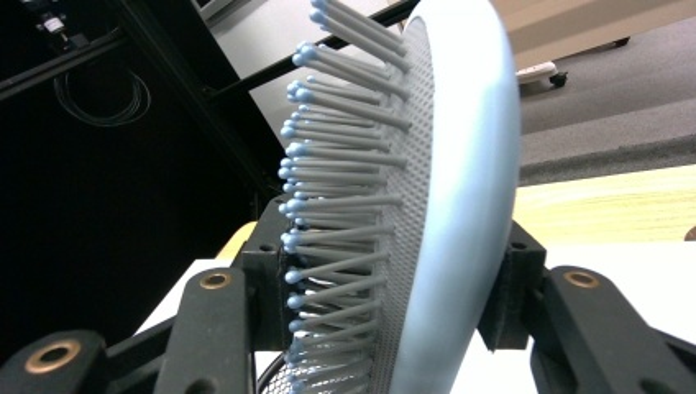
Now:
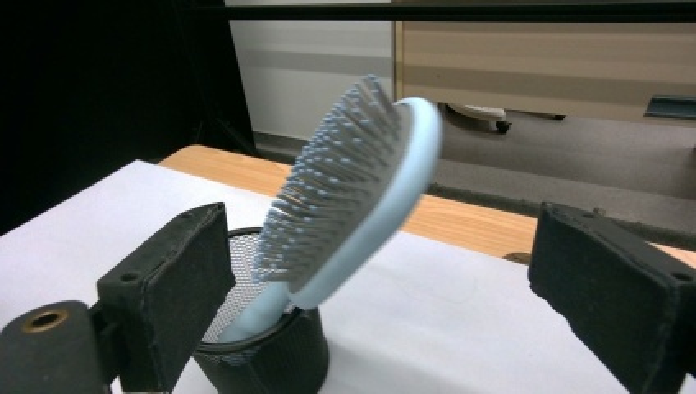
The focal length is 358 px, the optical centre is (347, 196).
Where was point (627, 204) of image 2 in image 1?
out of view
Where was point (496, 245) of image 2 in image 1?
[661, 221]
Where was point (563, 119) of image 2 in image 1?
[628, 41]
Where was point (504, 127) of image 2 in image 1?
[560, 79]
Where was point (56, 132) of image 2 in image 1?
[137, 251]
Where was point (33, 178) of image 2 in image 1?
[131, 299]
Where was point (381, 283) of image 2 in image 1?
hidden
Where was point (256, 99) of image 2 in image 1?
hidden
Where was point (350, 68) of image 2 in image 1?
hidden
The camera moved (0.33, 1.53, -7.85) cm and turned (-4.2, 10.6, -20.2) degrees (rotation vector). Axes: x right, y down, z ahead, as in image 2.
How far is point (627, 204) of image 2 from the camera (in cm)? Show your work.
Same point in image 1: out of view, so can't triangulate
Estimated depth ≈ 129.2 cm
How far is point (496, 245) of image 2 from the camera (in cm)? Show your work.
Same point in image 1: (661, 221)
Lens distortion: small
Corrected for the turn = (661, 221) rotated by (4.2, -10.6, 20.2) degrees = (539, 276)
Shift in x = 539 - 496 = 43 px
Pixels from centre = 539 - 347 = 192 px
Depth = (focal length × move right - pixels from centre × move ahead) / shift = (358 × 0.33 - 192 × (-7.85)) / 43 = (118.14 - (-1507.2)) / 43 = 1625.34 / 43 = 37.8 cm
